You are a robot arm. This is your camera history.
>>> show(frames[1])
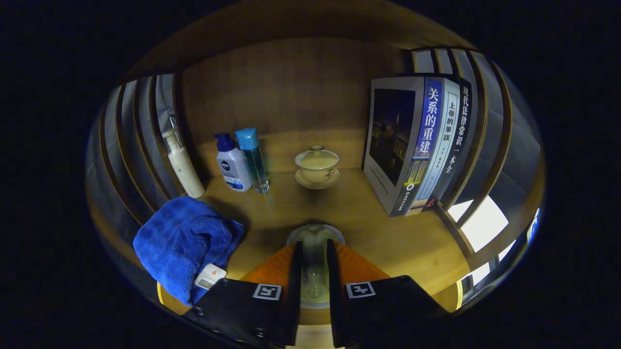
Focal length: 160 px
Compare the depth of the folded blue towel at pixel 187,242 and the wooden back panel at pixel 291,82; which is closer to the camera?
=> It looks like the folded blue towel is nearer.
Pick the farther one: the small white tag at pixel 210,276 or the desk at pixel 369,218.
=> The desk is the more distant one.
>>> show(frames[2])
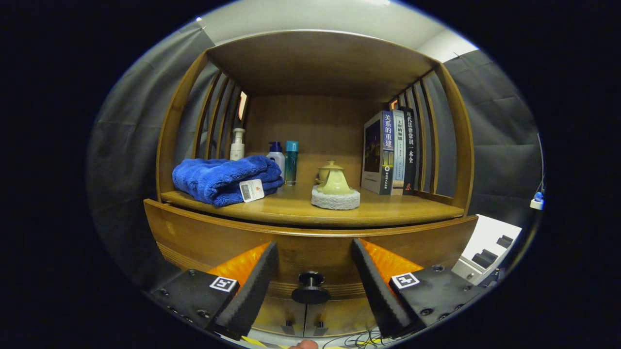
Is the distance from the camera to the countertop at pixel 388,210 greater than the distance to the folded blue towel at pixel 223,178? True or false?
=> true
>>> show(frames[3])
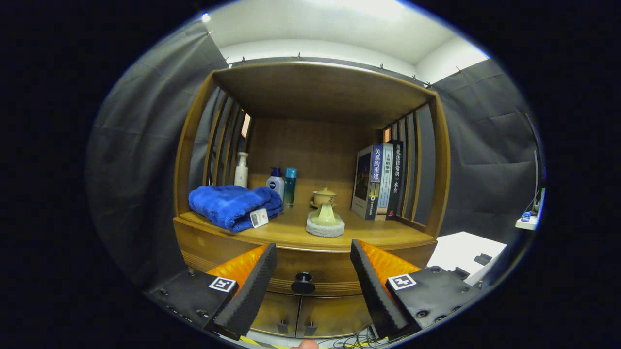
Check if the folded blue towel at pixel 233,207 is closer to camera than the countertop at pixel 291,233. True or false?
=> true
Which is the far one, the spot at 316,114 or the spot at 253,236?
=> the spot at 316,114
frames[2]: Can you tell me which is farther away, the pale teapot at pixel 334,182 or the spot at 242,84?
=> Probably the spot at 242,84.
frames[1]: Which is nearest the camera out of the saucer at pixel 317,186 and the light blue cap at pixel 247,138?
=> The light blue cap, I think.
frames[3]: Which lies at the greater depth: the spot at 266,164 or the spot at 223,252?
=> It would be the spot at 266,164.
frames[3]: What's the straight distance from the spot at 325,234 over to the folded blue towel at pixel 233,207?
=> Looks like 17.4 cm.
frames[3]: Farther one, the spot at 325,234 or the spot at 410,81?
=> The spot at 410,81, it's more distant.
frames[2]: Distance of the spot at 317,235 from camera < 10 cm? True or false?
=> false
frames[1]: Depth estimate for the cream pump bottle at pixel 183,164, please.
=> Roughly 24.8 cm from the viewpoint.
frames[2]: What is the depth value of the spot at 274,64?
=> Approximately 31.0 cm.
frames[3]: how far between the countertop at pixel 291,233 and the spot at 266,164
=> About 40.0 cm, straight-line.
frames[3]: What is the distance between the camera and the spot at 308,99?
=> It's roughly 41.8 cm from the lens.
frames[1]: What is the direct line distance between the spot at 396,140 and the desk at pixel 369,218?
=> About 14.8 cm, straight-line.
